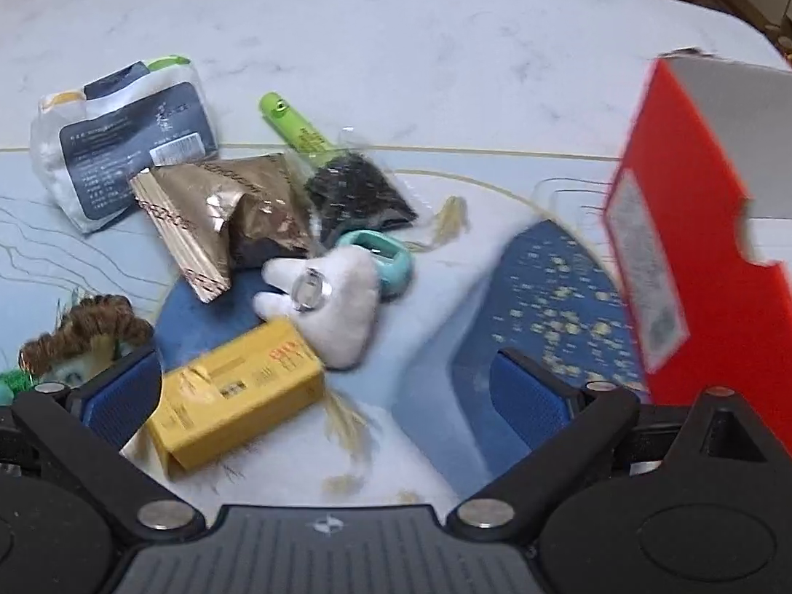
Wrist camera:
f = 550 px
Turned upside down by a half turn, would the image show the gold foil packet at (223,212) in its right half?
yes
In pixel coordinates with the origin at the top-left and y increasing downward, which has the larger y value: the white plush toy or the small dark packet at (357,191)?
the white plush toy
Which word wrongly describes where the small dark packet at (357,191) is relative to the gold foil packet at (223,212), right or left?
left
